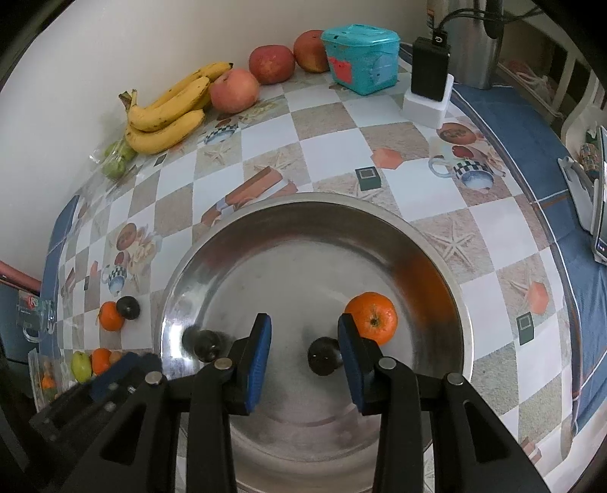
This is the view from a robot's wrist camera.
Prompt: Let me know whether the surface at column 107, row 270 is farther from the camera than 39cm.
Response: no

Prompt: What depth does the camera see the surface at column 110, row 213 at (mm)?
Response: 294

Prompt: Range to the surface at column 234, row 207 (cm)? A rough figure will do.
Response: 22

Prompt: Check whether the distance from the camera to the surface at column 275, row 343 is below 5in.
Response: no

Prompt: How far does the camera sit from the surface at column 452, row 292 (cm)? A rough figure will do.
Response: 12

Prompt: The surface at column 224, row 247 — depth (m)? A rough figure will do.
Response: 0.18

